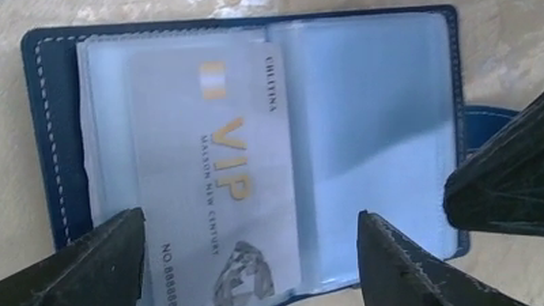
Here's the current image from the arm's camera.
Query: If someone meant to list the wallet and the silvery grey VIP card at (207, 105) from left to right but mistakenly went right to left, which would they name first, the wallet or the silvery grey VIP card at (207, 105)?
Options: the wallet | the silvery grey VIP card
Result: the wallet
Query: If only the wallet can be moved, which way, right or left, should it go in the camera image to line up with the gripper?
Options: left | right
Result: left
